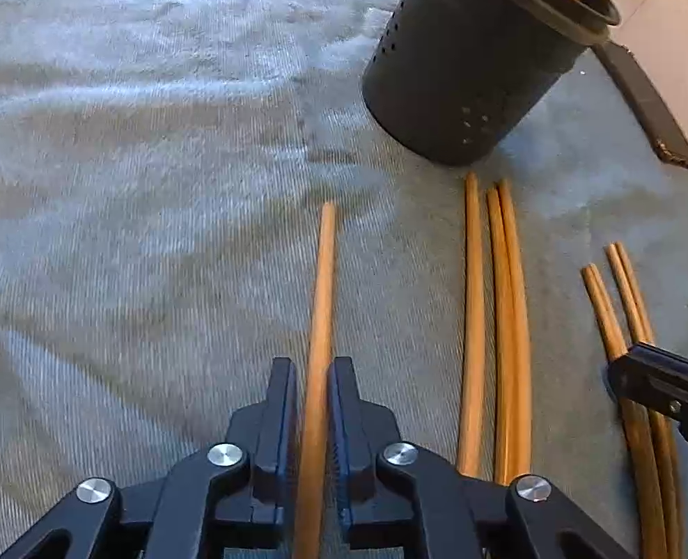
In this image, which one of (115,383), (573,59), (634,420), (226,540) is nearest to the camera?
(226,540)

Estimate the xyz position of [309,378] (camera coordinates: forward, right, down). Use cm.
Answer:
(13.2, -1.1, 3.1)

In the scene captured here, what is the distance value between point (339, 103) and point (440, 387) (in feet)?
0.432

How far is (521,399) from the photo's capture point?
151mm

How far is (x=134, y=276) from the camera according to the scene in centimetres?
12.9

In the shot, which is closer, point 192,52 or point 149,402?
point 149,402

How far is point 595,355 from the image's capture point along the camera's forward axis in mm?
178

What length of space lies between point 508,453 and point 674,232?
23.8 cm

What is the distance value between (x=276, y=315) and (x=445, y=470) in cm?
8.1

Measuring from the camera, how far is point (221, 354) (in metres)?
0.129

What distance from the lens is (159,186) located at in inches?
5.67

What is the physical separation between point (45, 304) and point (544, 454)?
19.3cm

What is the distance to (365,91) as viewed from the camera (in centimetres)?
19.2

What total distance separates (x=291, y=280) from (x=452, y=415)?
7.5cm

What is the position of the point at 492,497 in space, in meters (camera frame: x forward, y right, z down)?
(0.074, 0.030, 0.043)

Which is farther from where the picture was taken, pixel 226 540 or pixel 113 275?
pixel 113 275

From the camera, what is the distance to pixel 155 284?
0.130 meters

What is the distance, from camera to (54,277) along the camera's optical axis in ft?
0.391

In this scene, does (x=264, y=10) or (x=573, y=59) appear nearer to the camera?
(x=573, y=59)

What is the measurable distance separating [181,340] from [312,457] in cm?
5.4

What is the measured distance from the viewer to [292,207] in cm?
15.8

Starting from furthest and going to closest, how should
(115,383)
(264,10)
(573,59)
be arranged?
(264,10)
(573,59)
(115,383)

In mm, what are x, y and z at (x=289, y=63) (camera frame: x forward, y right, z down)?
(189, -26, -105)
